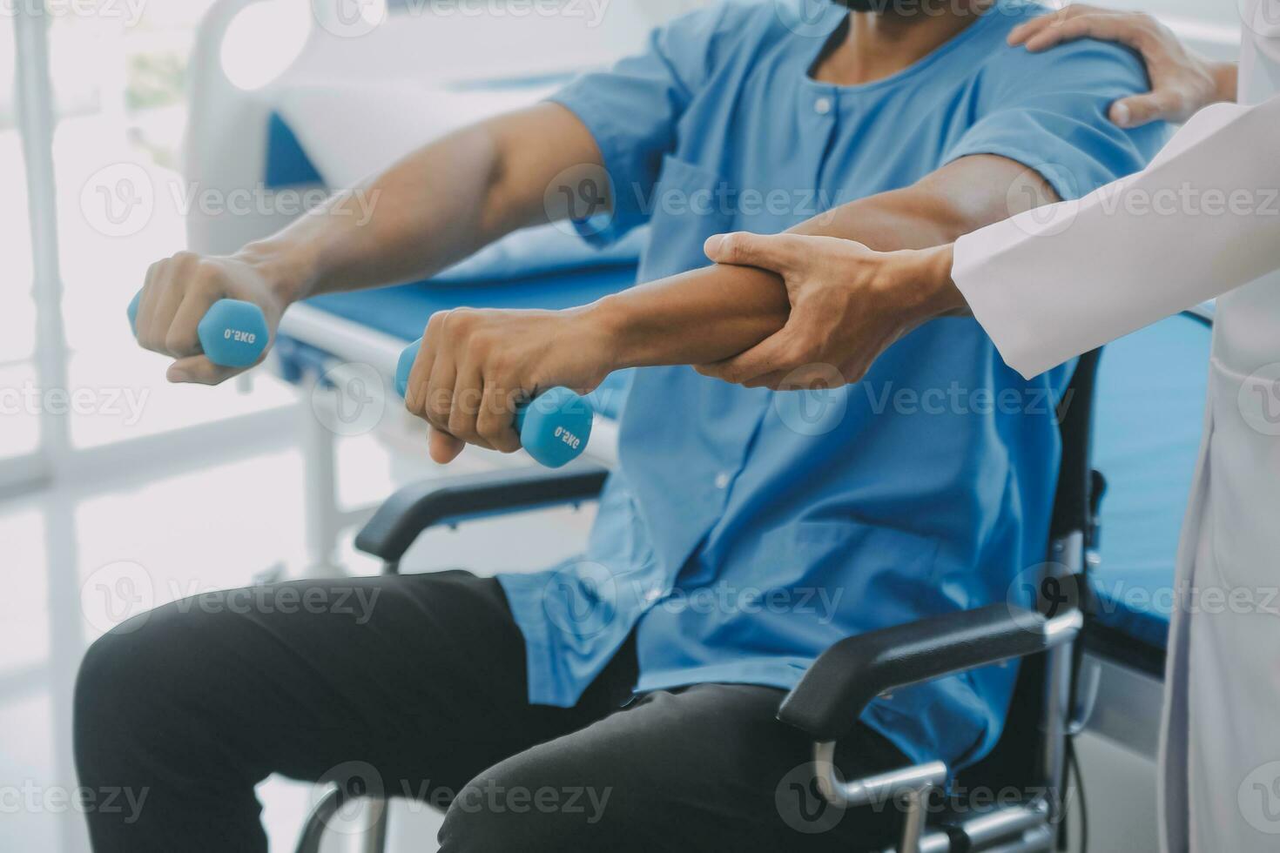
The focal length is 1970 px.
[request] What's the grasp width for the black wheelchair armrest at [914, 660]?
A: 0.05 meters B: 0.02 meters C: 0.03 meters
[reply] A
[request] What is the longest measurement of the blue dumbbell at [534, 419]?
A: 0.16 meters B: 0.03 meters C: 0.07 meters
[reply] A
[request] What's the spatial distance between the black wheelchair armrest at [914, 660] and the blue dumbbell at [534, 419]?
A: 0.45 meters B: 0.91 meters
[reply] A
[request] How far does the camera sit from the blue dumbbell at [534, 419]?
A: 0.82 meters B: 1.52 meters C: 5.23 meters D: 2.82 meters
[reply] B
